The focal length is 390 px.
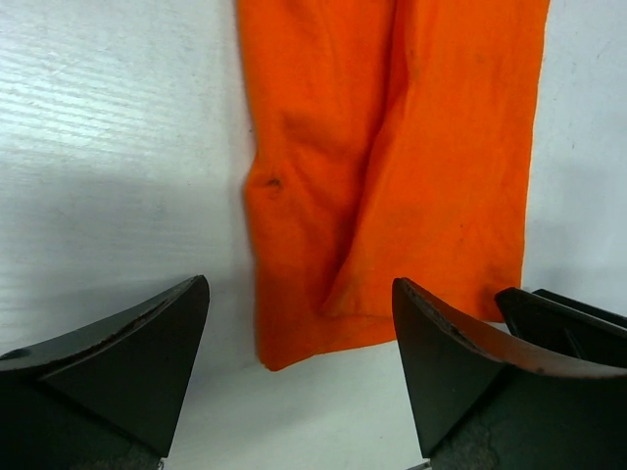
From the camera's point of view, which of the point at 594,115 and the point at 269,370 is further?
the point at 594,115

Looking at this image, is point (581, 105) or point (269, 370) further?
point (581, 105)

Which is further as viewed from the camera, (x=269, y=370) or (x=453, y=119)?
(x=453, y=119)

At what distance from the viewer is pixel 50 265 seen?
0.405 feet

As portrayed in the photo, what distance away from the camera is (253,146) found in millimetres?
152

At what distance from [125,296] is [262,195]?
61 millimetres

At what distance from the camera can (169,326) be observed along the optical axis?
0.113m

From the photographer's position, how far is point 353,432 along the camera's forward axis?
0.673 ft

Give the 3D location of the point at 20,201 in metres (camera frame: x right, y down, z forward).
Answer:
(-0.090, -0.012, 0.117)

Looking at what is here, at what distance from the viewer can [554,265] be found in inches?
11.32

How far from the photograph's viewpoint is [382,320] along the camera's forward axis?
19.6 centimetres

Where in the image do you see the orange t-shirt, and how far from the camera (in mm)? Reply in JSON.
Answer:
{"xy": [392, 147], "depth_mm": 174}

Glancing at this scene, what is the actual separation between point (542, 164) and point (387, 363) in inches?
6.75

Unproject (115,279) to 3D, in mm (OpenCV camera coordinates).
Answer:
(-69, 14, 134)

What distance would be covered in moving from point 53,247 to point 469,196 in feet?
0.649

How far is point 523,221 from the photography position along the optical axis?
24.5cm

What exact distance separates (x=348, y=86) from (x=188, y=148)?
0.072m

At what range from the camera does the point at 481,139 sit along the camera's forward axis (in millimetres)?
216
